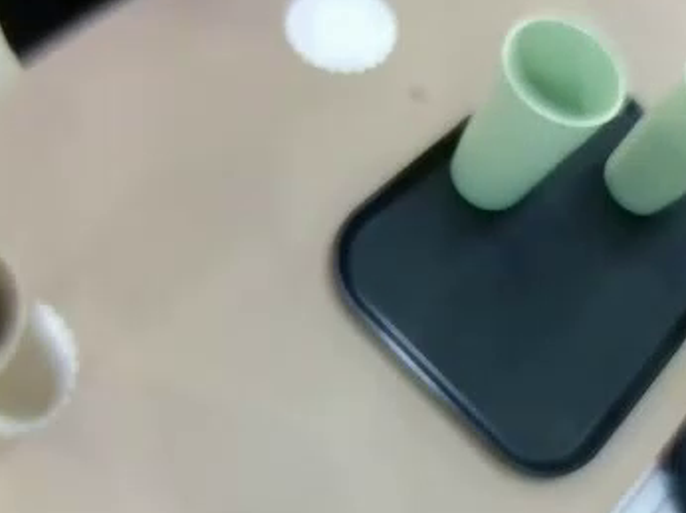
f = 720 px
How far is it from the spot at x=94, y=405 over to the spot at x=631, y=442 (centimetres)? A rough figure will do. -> approx. 41 centimetres
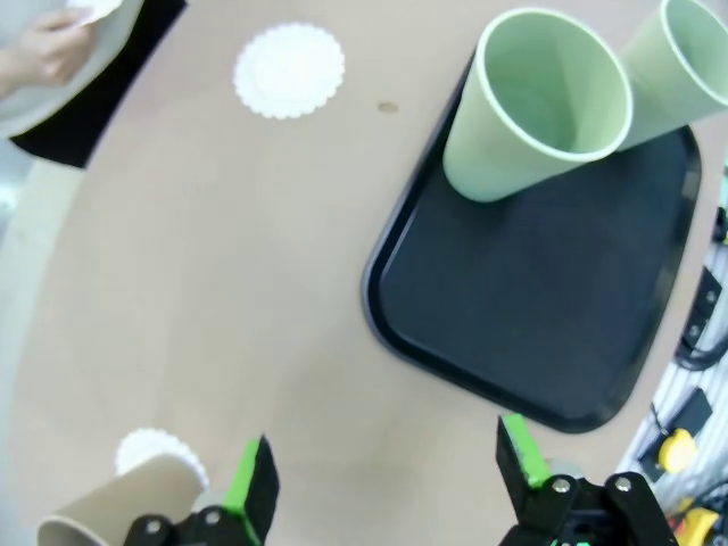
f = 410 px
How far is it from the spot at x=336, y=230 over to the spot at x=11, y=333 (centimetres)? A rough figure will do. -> approx. 158 centimetres
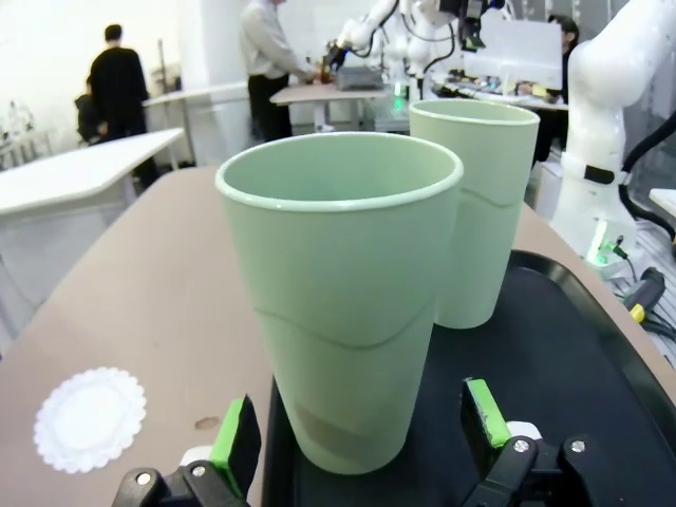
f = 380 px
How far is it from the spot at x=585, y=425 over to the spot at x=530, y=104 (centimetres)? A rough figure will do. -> approx. 202 centimetres
